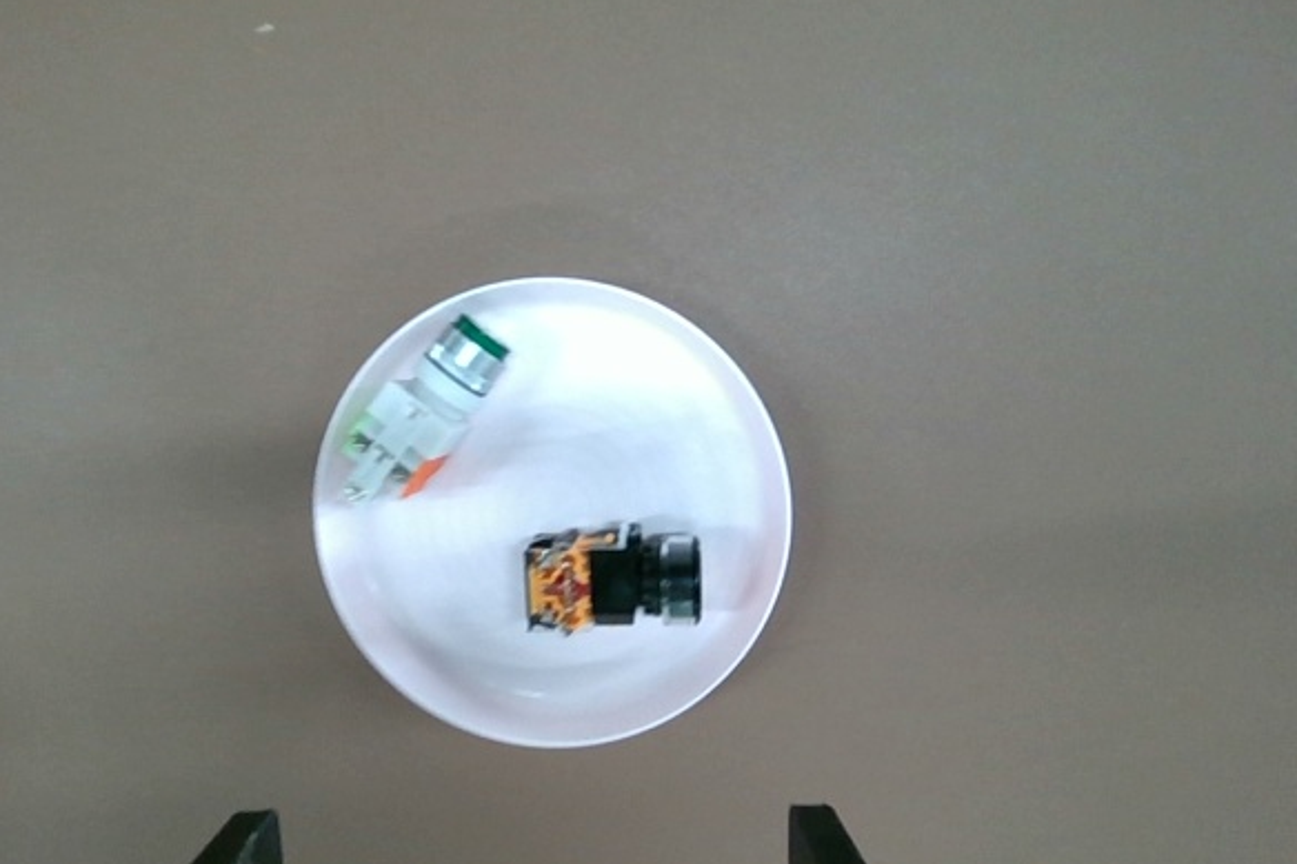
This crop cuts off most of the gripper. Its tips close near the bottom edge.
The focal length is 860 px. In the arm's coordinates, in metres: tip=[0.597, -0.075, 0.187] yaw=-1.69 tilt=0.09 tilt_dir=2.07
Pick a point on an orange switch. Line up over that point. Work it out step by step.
Orange switch: pixel (609, 583)
Spot straight below the gripper: (590, 593)
Error right in the image ≈ 0.008 m
Error up in the image ≈ 0.004 m
Image right, in the arm's axes = (cos(yaw), sin(yaw)) = (cos(-1.69), sin(-1.69)) = (-0.119, -0.993)
Image up, in the arm's axes = (-sin(yaw), cos(yaw)) = (0.993, -0.119)
Move = error right * image right + error up * image up = 0.008 * (-0.119, -0.993) + 0.004 * (0.993, -0.119) = (0.003, -0.008) m
Target = tip + move = (0.597, -0.075) + (0.003, -0.008) = (0.600, -0.083) m
Length of the move = sqrt(0.003^2 + (-0.008)^2) = 0.009 m
Lined up before the move (within 0.02 m)? 0.009 < 0.02, so yes
